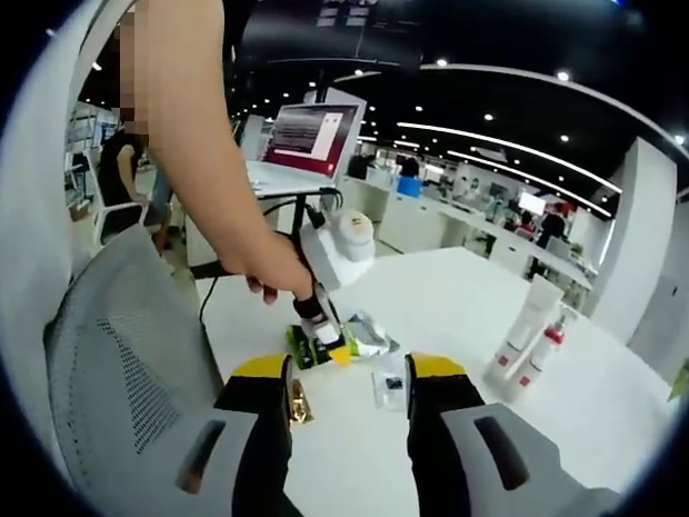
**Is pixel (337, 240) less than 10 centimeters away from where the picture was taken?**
No

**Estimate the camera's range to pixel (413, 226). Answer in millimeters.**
Around 2892 millimeters

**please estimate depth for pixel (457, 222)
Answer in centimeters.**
Around 304.4 centimeters

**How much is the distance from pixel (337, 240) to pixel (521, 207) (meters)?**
Around 5.258 meters

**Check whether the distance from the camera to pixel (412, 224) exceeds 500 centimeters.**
No

